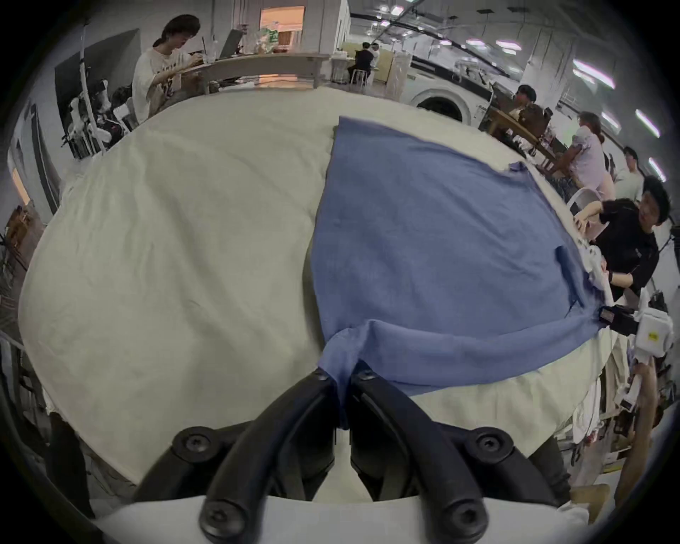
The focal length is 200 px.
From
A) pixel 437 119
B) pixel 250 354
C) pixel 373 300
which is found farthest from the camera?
pixel 437 119

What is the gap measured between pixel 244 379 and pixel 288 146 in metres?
0.297

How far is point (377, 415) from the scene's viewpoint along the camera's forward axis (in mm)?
63

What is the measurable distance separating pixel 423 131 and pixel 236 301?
55.5 cm

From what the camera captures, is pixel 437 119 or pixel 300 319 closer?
pixel 300 319

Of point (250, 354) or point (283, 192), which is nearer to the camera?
point (250, 354)

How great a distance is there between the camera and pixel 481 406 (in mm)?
129

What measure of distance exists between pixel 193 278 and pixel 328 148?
248 millimetres

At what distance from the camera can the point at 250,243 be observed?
0.536ft

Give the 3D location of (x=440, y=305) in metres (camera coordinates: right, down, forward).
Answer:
(0.084, 0.027, 0.155)

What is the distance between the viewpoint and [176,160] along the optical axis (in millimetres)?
220

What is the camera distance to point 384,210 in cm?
20.3

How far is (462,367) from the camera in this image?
0.133 m

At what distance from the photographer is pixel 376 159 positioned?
0.259 m

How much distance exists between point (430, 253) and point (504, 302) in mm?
102

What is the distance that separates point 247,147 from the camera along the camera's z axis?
0.804ft

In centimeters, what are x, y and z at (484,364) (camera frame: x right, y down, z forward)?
(12.5, 8.0, 13.4)

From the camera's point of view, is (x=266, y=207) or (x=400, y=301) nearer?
(x=400, y=301)

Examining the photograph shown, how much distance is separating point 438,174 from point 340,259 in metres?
0.238

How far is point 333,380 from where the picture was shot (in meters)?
0.086

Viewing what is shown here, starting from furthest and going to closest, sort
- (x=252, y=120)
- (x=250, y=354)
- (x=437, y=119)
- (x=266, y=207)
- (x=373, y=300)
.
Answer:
1. (x=437, y=119)
2. (x=252, y=120)
3. (x=266, y=207)
4. (x=373, y=300)
5. (x=250, y=354)

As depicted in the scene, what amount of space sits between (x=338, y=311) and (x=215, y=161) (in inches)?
10.45

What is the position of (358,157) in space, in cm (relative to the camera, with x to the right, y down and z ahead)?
(2.5, -16.2, 25.5)
